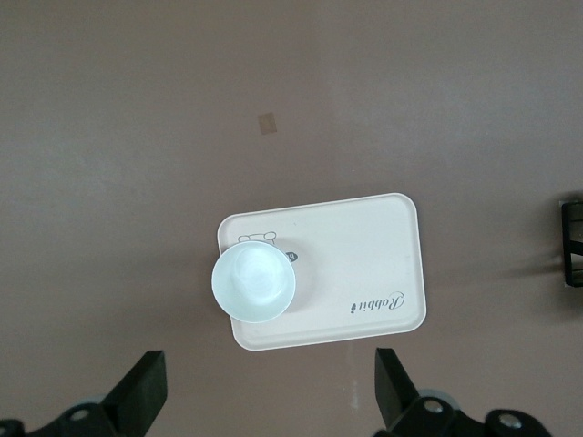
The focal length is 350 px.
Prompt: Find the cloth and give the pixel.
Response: I don't see any cloth in this image.

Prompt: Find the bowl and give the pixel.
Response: (255, 282)

